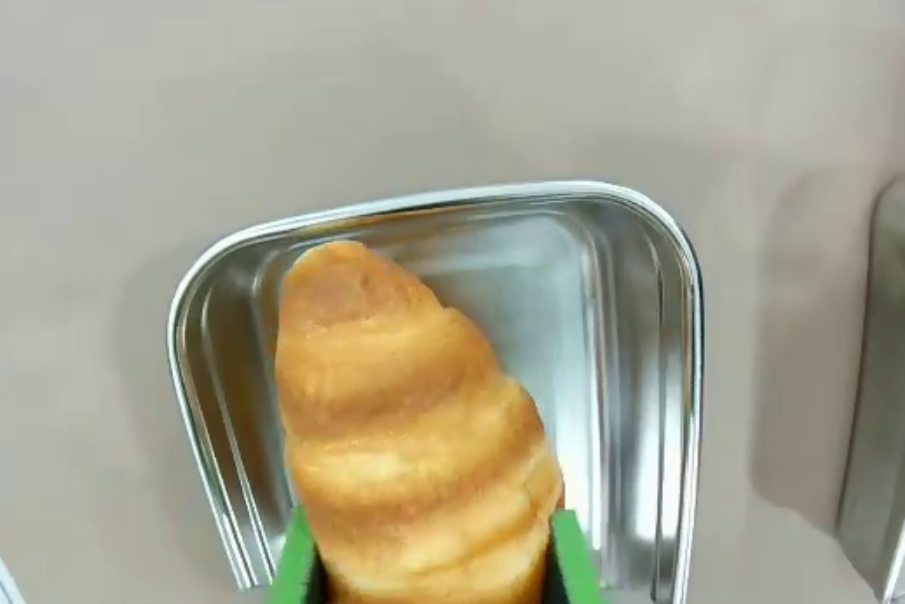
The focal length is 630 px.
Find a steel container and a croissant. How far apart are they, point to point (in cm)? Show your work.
Steel container: at (642, 372), depth ≈ 18.1 cm
Croissant: at (407, 458), depth ≈ 11.2 cm
Gap in the image plane ≈ 6.8 cm
Depth gap = 18.1 - 11.2 = 6.9 cm
Straight-line distance = √(gap in the image plane² + depth gap²) = √(6.8² + 6.9²) = 9.7 cm
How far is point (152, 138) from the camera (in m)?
0.18
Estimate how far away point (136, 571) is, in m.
0.23
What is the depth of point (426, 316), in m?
0.12
